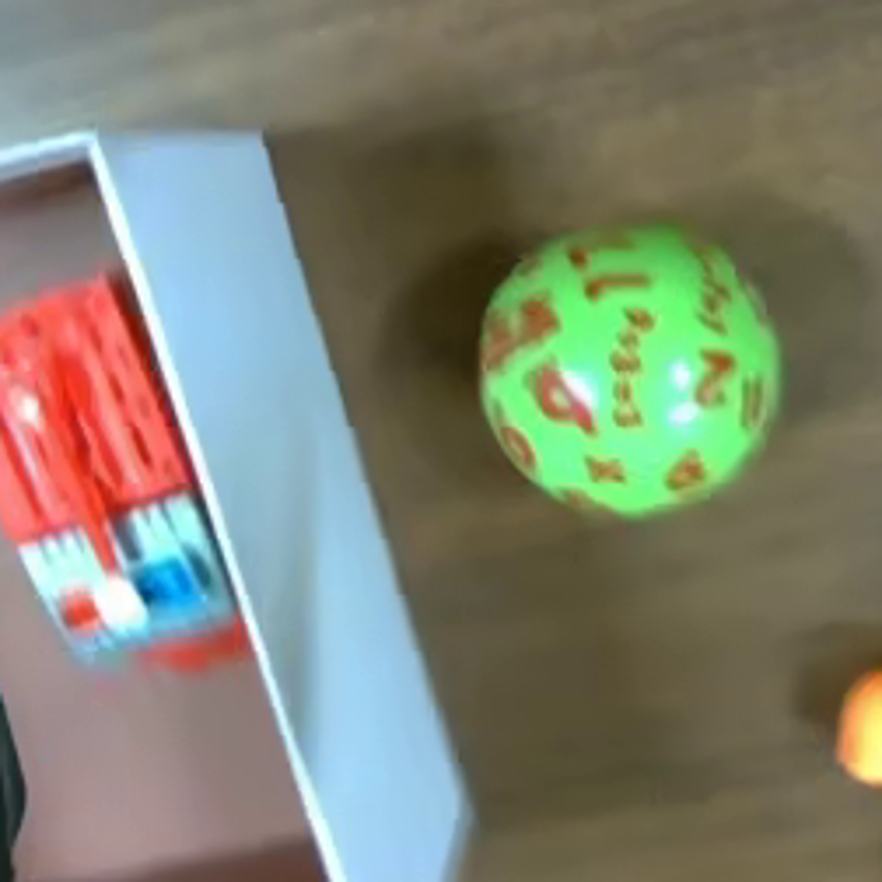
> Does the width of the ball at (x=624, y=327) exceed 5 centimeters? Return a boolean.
True
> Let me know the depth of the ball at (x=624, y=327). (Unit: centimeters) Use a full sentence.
The ball at (x=624, y=327) lies at roughly 22.8 centimeters from the camera.
